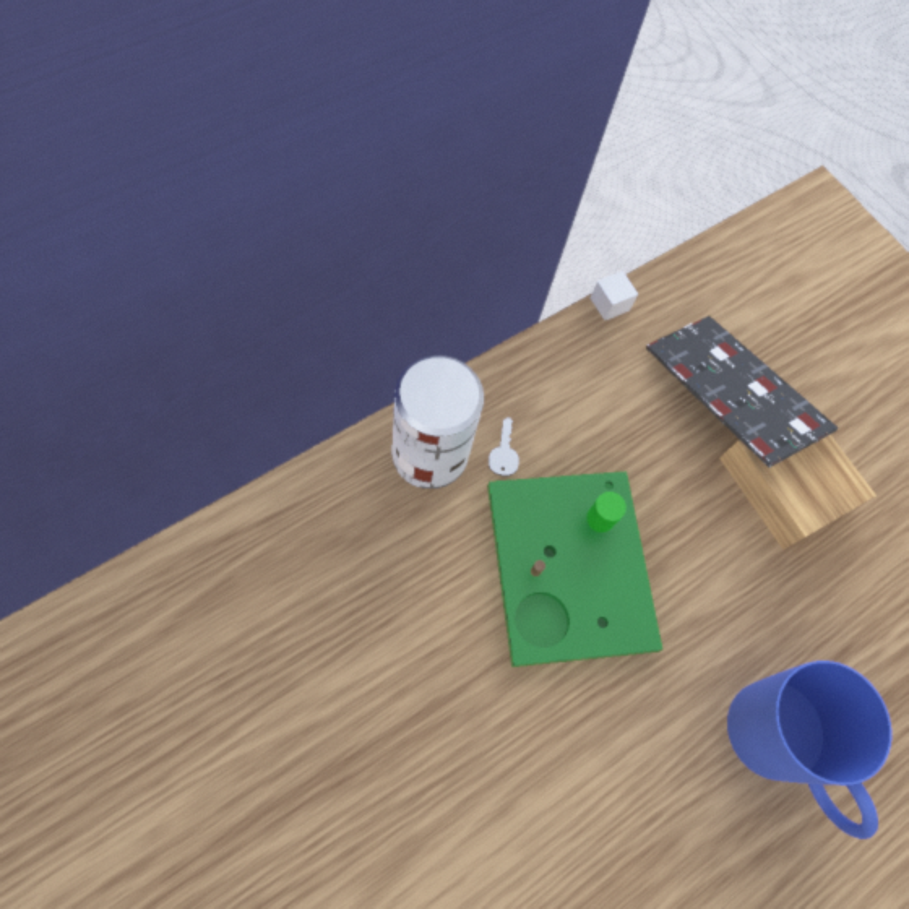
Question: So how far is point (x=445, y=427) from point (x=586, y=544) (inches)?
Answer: 6.9 in

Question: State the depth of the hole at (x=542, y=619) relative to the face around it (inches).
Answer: 0.3 in

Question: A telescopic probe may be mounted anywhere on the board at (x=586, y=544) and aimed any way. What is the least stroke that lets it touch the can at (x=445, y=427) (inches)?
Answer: 0.9 in

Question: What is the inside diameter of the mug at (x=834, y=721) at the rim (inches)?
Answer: 3.1 in

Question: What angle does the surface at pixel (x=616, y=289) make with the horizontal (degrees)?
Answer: 1°

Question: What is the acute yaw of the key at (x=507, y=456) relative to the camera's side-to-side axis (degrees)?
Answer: 82°

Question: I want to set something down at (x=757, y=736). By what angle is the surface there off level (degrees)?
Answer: 88°

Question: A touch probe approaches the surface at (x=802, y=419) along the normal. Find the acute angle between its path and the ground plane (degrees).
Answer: 72°

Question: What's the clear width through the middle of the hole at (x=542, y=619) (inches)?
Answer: 1.7 in

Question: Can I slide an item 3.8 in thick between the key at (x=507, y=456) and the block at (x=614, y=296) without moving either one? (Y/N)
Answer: Y

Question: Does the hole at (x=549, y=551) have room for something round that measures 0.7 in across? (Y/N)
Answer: N

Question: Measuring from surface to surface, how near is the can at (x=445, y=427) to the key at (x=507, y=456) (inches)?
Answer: 0.7 in

